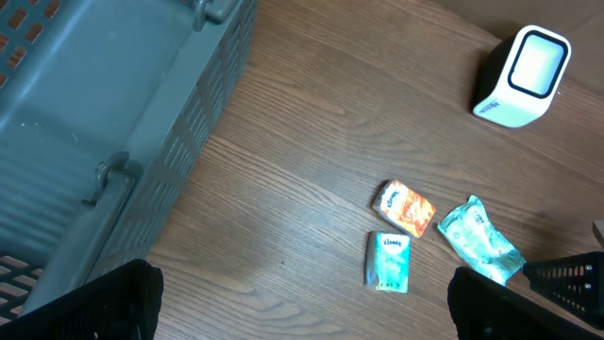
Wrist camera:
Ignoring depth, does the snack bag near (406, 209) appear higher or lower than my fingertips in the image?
higher

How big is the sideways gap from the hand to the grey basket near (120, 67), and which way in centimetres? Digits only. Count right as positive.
-23.7

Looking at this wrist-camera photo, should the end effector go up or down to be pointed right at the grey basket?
up

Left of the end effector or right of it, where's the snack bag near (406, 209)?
right

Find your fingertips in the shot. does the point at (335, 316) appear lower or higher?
lower

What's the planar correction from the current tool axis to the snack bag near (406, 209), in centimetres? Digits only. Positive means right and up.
(14.1, -16.0)

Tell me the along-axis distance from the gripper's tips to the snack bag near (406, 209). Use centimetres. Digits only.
28.5

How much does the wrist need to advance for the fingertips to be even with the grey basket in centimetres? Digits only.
34.1

